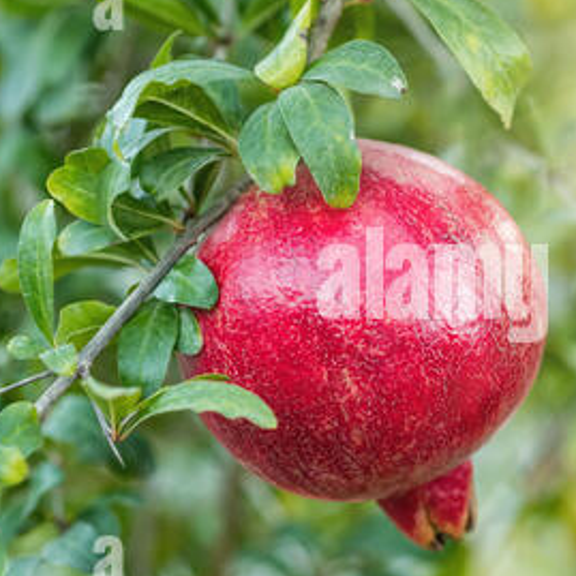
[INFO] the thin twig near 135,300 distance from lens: 41 cm
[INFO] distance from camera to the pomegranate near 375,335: 40 cm
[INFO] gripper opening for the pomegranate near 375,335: 9 cm
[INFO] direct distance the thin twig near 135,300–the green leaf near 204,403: 4 cm
